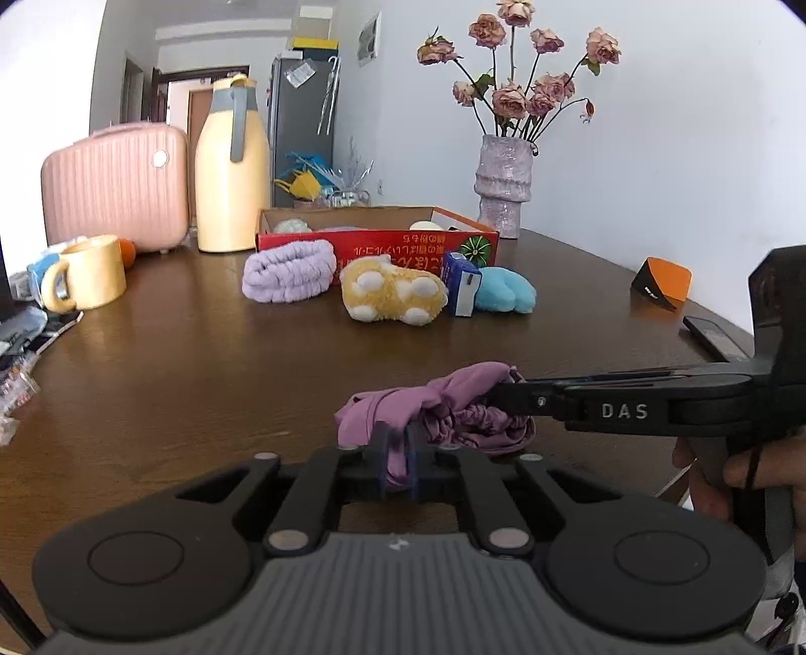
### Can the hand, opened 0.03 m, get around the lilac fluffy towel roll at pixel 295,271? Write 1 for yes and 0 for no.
0

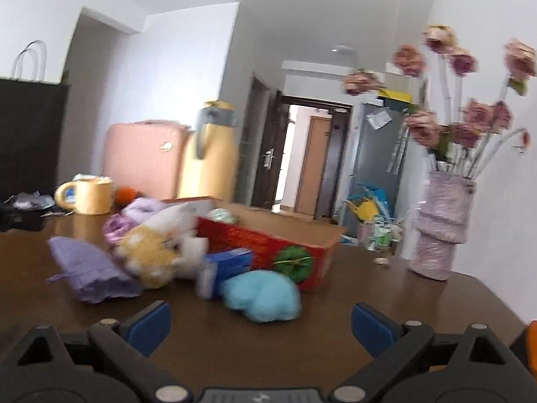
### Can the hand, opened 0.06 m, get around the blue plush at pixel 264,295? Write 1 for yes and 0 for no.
0

